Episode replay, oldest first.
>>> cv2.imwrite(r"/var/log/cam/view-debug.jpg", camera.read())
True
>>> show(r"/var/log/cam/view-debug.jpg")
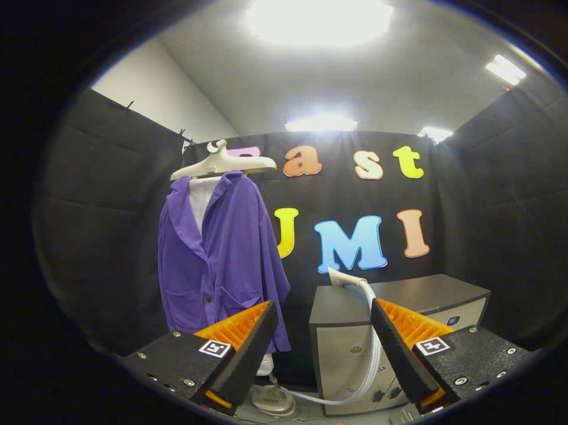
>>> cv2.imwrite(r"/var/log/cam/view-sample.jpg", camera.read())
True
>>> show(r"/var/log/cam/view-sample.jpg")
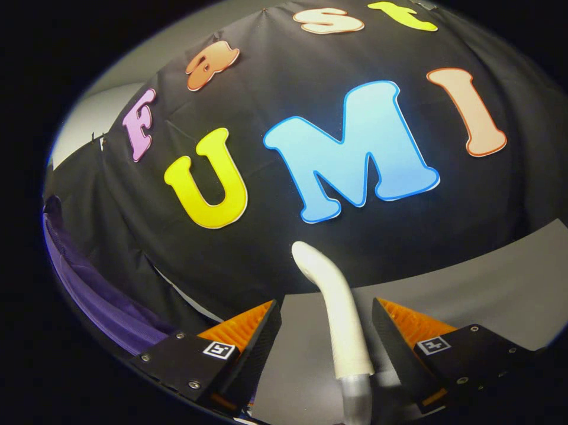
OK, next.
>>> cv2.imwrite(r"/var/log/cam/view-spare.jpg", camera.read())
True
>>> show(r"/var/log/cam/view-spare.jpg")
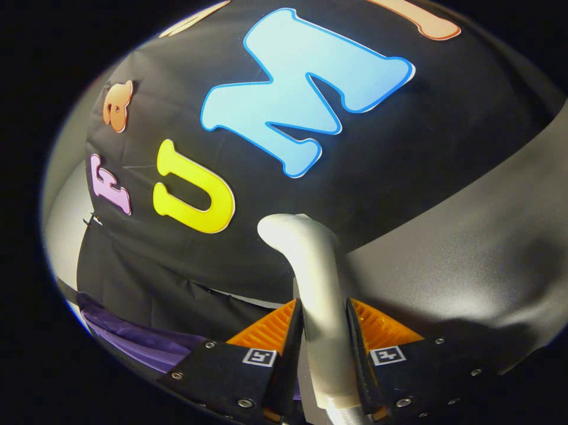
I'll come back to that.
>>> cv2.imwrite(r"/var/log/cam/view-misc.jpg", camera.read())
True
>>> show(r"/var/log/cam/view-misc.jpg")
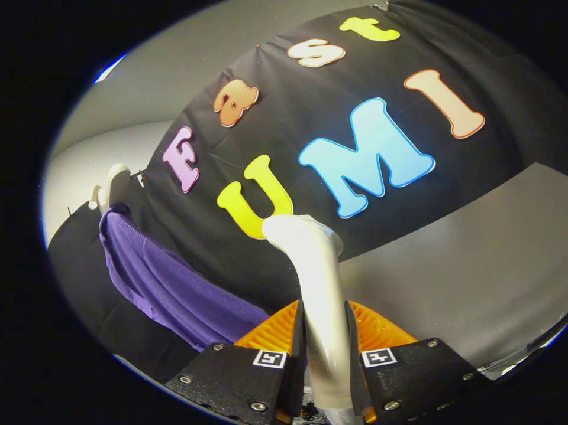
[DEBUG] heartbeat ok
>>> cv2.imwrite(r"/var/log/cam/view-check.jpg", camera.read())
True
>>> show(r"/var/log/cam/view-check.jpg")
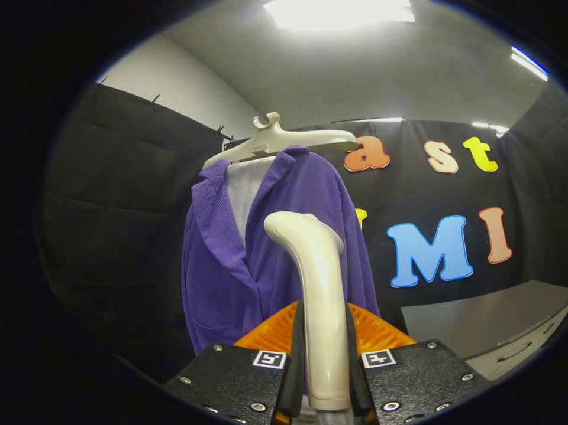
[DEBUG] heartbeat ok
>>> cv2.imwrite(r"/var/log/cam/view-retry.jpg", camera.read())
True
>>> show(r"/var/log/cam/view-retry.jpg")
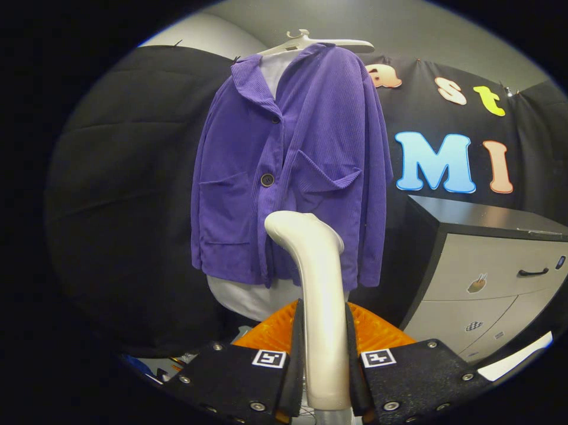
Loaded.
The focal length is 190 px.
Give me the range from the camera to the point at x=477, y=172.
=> 48.9 centimeters
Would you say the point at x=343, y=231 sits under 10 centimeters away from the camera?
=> no
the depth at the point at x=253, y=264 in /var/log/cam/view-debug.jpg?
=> 45.2 centimeters
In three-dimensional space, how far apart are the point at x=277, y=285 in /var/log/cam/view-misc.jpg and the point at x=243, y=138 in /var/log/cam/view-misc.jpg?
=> 69.8 centimeters
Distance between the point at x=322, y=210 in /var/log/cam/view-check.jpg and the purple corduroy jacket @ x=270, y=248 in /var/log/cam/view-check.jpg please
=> 10.2 centimeters
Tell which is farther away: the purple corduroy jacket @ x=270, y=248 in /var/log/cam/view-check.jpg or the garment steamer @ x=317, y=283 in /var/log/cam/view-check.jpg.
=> the purple corduroy jacket
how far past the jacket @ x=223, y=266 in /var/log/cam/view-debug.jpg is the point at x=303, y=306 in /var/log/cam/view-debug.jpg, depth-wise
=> 41.5 centimeters
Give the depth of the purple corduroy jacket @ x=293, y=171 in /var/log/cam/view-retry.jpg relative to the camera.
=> 27.2 centimeters
